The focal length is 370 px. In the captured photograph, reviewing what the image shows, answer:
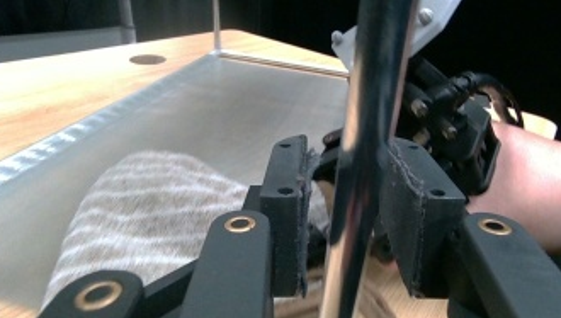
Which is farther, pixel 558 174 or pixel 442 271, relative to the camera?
pixel 558 174

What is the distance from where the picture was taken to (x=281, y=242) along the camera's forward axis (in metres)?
0.078

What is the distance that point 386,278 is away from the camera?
0.220m

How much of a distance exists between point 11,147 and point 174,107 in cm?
14.6

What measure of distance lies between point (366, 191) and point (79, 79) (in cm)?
47.2

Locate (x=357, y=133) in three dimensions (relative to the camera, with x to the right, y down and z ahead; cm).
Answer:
(1.7, -0.6, 7.9)

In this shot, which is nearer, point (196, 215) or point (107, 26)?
point (196, 215)

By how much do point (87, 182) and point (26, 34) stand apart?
62.41 inches

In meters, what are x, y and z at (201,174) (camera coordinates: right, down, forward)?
(-0.048, 0.009, 0.230)

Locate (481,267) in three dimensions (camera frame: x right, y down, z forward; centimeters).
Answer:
(3.4, 1.8, 6.0)

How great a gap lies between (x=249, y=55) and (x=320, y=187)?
43.9 centimetres

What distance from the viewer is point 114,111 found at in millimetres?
385

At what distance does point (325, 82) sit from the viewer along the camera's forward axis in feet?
1.715

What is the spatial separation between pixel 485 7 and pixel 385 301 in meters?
1.028

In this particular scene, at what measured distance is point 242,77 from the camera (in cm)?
51.2

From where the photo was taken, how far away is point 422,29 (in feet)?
0.473

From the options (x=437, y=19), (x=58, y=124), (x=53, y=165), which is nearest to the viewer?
(x=437, y=19)

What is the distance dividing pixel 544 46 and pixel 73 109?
3.448ft

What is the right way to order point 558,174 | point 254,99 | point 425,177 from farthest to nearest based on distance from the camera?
point 254,99, point 558,174, point 425,177

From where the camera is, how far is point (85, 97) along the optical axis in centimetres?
41.3

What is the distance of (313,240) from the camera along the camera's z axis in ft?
0.614

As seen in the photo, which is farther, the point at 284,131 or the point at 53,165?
the point at 284,131

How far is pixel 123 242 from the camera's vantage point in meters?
0.193
